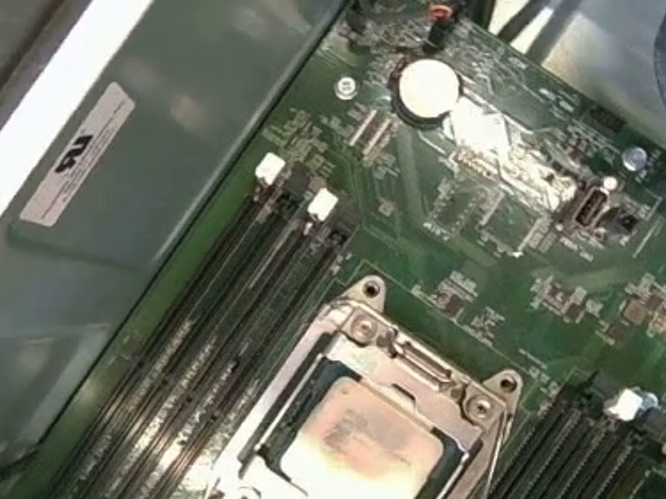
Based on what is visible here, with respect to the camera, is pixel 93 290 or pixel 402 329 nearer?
pixel 93 290

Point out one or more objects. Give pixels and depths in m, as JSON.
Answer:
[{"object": "lowered cover", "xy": [423, 368], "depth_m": 0.233}, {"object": "motherboard", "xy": [514, 192], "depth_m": 0.246}, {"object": "cpu", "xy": [357, 444], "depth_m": 0.228}]

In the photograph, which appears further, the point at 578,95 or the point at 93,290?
the point at 578,95

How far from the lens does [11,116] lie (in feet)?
0.301

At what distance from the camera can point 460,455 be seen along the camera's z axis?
0.232 m

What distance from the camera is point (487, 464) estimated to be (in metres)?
0.236

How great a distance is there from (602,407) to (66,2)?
0.666 ft

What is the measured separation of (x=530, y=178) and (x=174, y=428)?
14.8 centimetres

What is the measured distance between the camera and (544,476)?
0.235 m

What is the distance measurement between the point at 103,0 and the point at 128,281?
0.132 metres

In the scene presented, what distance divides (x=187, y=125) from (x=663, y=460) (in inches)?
6.98

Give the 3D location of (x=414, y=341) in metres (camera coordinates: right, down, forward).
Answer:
(0.027, 0.031, 0.236)

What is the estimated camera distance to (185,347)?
23.3cm

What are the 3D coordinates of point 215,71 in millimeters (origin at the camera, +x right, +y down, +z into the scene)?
(-29, -43, 173)

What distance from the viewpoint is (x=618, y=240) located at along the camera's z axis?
246mm

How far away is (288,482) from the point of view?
227 mm

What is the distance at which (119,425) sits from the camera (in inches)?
9.17

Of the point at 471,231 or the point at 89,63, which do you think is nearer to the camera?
the point at 89,63
